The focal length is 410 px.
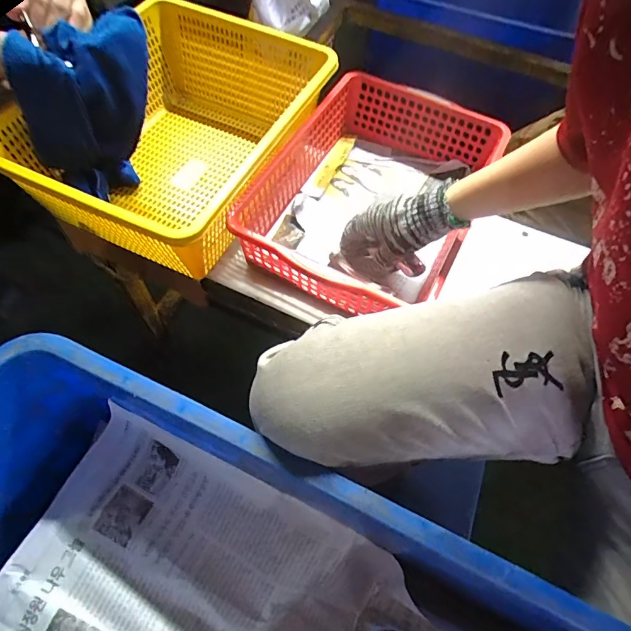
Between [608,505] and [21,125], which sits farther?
[21,125]

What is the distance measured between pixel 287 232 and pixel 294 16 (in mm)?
901

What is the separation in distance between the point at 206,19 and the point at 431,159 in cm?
38.8

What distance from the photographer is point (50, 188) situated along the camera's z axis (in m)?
0.422

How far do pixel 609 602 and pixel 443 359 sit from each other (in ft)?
1.006

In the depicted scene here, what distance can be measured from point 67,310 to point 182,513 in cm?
89.3

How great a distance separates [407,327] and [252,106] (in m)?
0.525

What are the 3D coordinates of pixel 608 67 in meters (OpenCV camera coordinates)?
(0.160, -0.134, 0.232)

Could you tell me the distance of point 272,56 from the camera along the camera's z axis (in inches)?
23.83

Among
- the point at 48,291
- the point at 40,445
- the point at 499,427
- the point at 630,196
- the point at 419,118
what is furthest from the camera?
the point at 48,291

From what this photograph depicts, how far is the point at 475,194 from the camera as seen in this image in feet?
1.378

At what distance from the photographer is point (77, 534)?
38.2 centimetres

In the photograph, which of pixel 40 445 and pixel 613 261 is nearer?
pixel 613 261

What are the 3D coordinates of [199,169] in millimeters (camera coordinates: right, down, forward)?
(-174, -218, 618)

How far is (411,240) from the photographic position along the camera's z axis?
457 millimetres

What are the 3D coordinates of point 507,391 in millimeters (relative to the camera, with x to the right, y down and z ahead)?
(156, 62, 330)

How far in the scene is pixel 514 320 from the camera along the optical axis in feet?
1.157

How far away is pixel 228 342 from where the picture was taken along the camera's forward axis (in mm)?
1140

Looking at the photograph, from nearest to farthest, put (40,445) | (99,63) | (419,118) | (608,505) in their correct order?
1. (608,505)
2. (40,445)
3. (99,63)
4. (419,118)

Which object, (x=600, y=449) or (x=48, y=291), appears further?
(x=48, y=291)

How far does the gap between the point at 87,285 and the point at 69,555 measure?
0.831m

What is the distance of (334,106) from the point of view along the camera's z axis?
24.28 inches

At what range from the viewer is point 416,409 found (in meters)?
0.304
